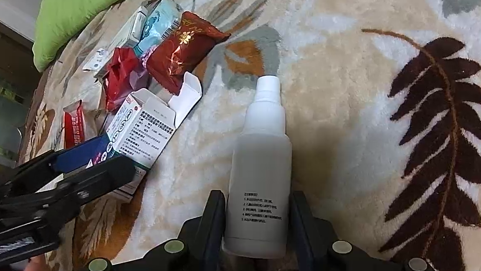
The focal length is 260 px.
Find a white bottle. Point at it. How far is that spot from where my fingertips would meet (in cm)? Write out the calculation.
Where the fingertips would meet: at (256, 202), depth ≈ 12.9 cm
White bottle: at (255, 232), depth ≈ 10.2 cm
Forward = object depth − fingertip depth = 10.2 − 12.9 = -2.7 cm
Right of the fingertips ≈ -0.1 cm
Down from the fingertips ≈ 0.5 cm
Distance = √(forward² + right² + down²) = √((-2.7)² + (-0.1)² + 0.5²) = 2.7 cm
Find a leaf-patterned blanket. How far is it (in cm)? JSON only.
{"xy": [420, 13], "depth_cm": 12.4}
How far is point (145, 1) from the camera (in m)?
0.36
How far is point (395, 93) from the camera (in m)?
0.12
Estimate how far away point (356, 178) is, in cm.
11.3
